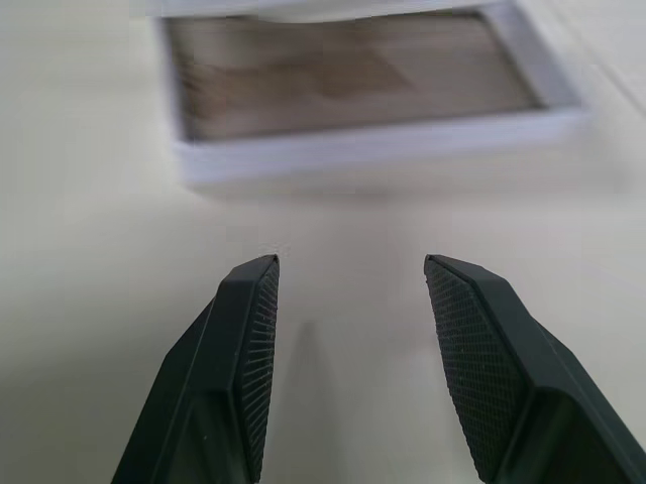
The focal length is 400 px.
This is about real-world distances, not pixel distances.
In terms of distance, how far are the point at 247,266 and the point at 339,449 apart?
5.1 cm

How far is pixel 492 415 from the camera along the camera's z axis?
66 millimetres

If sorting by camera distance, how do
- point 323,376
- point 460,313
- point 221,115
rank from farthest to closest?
point 221,115 → point 323,376 → point 460,313

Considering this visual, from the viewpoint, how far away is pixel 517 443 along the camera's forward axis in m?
0.06

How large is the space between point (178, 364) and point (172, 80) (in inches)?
5.76

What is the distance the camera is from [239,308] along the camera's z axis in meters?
0.07

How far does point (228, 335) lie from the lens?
0.07m

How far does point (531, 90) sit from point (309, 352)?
19.0 cm

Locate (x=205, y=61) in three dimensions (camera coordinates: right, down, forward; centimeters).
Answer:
(-5.1, -8.2, 17.9)

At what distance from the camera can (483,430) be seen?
69mm

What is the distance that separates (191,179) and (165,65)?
6.2cm

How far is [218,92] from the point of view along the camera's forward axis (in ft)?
0.57

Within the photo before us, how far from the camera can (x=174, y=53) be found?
178 millimetres

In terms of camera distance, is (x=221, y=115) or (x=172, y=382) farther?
(x=221, y=115)

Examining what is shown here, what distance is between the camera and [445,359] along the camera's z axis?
8.9 centimetres

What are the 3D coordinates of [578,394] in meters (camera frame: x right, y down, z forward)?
(0.038, 0.022, 0.057)

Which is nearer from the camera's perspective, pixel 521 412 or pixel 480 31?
pixel 521 412
